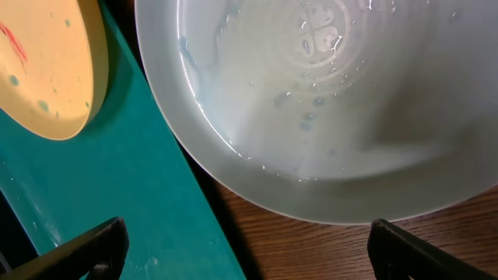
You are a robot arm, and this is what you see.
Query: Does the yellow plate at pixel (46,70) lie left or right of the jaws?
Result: left
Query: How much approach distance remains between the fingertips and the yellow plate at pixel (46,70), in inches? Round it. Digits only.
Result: 6
